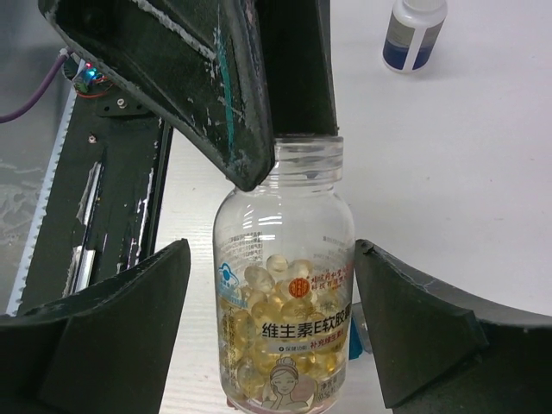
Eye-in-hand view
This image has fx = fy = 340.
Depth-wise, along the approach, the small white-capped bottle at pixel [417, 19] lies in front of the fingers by 25cm.
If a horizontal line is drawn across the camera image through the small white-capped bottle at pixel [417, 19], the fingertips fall below it.
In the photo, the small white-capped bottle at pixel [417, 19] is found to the right of the gripper.
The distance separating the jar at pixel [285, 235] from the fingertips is 5cm.
